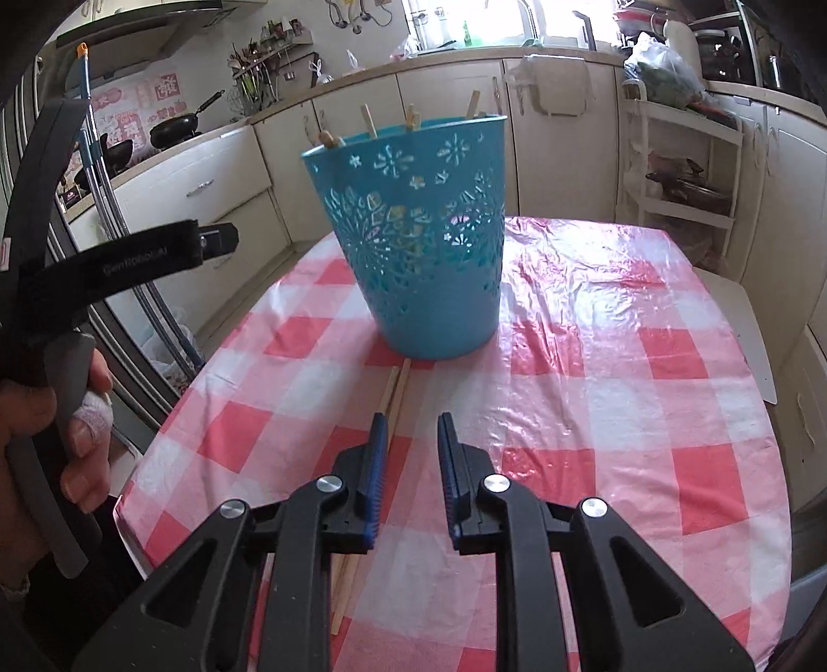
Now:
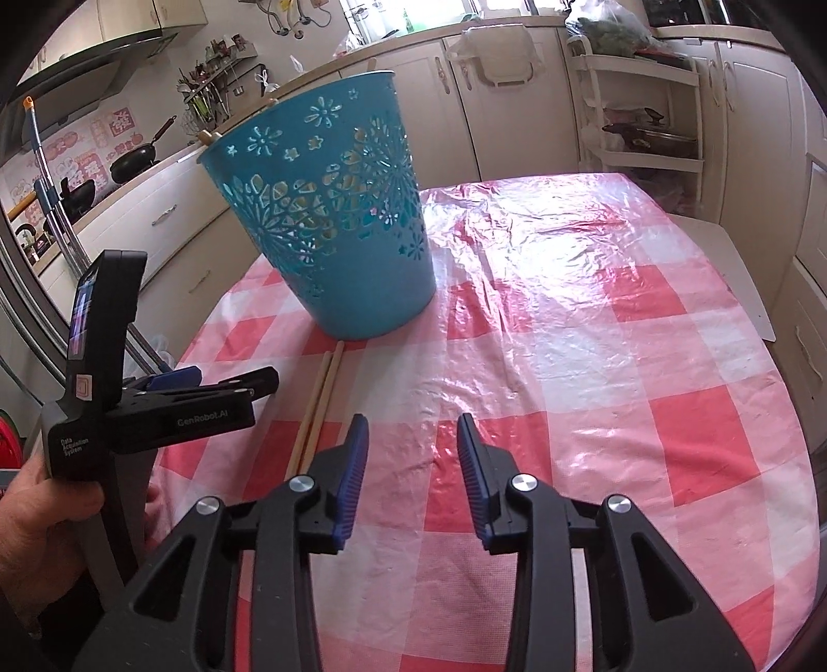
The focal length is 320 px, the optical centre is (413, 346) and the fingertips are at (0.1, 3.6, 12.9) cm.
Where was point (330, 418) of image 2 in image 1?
[399, 432]
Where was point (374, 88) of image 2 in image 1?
[495, 134]
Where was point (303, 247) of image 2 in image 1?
[402, 270]
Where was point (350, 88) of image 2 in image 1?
[478, 131]
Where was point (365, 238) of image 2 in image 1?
[460, 272]
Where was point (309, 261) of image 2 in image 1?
[404, 283]
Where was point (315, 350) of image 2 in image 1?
[379, 363]
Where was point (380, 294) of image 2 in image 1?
[458, 323]
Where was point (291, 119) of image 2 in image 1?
[425, 149]
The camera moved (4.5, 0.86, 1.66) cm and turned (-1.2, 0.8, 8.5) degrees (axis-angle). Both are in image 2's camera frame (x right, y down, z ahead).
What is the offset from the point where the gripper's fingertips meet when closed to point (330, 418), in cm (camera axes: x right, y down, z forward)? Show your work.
Same point in image 1: (399, 432)
Lens distortion: small
Without the rotation = (399, 432) rotated by (1.2, -0.8, -8.5) degrees = (407, 426)
Shift in x = 407 - 330 = 77 px
Pixels from centre = 407 - 413 = -6 px
Depth = (focal length × move right - pixels from centre × move ahead) / shift = (320 × 4.5 - (-6) × 1.66) / 77 = (1440 - (-9.96)) / 77 = 1449.96 / 77 = 18.8 cm
Right of the camera ≈ -5.1 cm
Down from the camera ≈ 4.4 cm
From the fingertips = (right, down, depth) - fingertips = (-5.1, 4.4, 18.8) - (0.1, 3.6, 12.9) = (-5.2, 0.8, 5.9) cm
Is that point where the fingertips would close? no
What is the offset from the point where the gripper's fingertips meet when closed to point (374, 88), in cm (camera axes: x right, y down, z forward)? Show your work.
Same point in image 1: (495, 134)
Lens distortion: too large to triangulate
Depth by eye ≈ 12.2 cm
Right of the camera ≈ -2.0 cm
Down from the camera ≈ -13.2 cm
From the fingertips = (right, down, depth) - fingertips = (-2.0, -13.2, 12.2) - (0.1, 3.6, 12.9) = (-2.1, -16.8, -0.7) cm
Is that point where the fingertips would close? no
